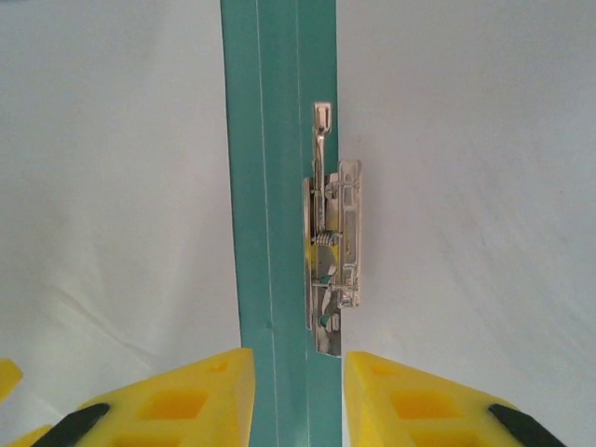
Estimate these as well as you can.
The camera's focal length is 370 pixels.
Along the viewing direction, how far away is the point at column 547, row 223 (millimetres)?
171mm
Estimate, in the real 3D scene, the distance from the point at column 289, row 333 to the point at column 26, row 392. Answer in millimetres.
201mm
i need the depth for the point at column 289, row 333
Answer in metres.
0.207m
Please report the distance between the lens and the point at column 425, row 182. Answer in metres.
0.180m
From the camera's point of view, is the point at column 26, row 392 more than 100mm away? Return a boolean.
true
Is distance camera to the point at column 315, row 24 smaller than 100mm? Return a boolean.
false
